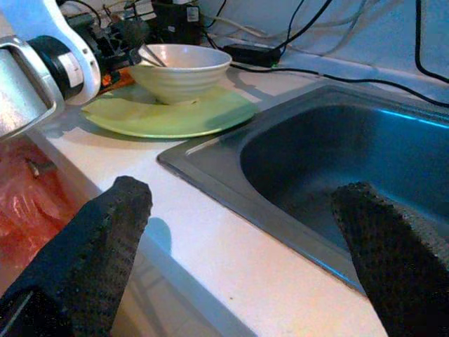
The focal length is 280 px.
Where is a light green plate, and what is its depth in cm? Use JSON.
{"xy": [127, 110], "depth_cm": 38.1}
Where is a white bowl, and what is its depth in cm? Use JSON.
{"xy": [173, 87], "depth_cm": 37.6}
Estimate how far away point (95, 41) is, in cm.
25.0
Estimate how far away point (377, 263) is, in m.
0.077
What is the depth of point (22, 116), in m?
0.204
